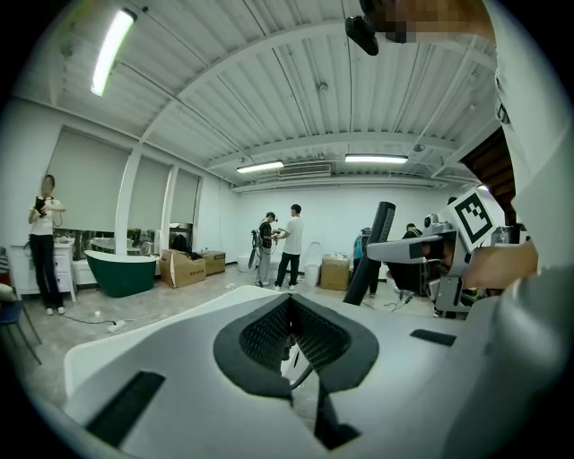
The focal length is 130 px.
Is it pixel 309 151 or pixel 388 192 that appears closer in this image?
pixel 309 151

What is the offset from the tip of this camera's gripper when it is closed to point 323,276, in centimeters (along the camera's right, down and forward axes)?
(68.7, 90.5, 246.1)

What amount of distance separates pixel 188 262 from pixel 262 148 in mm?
2619

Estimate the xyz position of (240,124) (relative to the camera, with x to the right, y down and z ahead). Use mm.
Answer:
(-775, -1706, 1821)

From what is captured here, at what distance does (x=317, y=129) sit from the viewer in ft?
6.34

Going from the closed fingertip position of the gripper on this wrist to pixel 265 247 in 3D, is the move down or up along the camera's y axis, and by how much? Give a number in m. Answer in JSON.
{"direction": "down", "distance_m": 0.327}

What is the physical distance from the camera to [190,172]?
2735 millimetres

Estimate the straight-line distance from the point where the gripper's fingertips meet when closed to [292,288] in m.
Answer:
2.60

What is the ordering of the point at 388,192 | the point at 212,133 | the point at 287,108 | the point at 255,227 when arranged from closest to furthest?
1. the point at 287,108
2. the point at 212,133
3. the point at 388,192
4. the point at 255,227

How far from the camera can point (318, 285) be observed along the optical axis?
2.72 m

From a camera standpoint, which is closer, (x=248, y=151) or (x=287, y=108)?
(x=287, y=108)

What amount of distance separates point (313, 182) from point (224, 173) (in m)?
2.50

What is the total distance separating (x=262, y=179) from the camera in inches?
151.93

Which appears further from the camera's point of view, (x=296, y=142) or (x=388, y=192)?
(x=388, y=192)

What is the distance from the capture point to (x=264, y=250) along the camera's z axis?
2.61m

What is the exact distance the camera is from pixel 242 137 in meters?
2.17

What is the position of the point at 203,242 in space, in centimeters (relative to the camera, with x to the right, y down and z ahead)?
(-223.5, 36.5, 320.6)

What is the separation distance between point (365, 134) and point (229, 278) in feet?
12.89

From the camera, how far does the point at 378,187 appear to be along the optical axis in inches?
122.24

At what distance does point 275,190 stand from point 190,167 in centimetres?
240.6

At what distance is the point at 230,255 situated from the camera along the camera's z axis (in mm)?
4102

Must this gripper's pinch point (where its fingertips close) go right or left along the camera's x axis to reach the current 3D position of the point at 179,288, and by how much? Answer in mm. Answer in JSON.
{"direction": "left", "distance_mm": 1975}

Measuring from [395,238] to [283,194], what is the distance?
326.9cm

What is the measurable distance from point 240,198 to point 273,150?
2.55 meters

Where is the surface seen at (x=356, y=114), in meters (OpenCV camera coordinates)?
(0.977, -1.646, 1.480)

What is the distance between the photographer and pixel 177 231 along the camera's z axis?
8.880 ft

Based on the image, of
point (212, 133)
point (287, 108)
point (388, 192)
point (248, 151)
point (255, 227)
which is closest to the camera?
point (287, 108)
